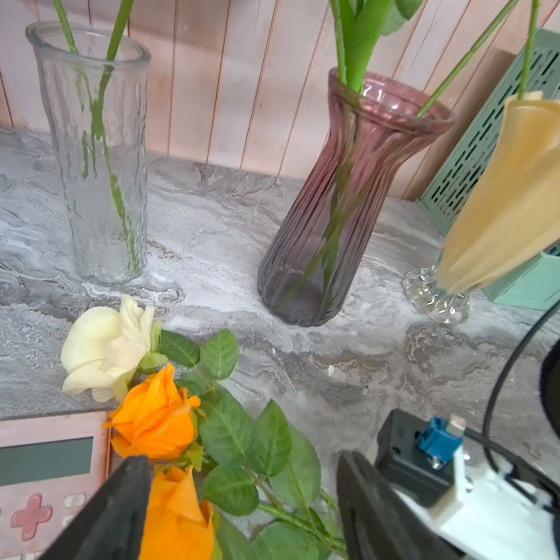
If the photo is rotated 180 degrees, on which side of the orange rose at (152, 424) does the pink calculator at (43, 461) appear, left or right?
right
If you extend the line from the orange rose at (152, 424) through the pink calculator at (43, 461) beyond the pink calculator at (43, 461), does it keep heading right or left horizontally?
left
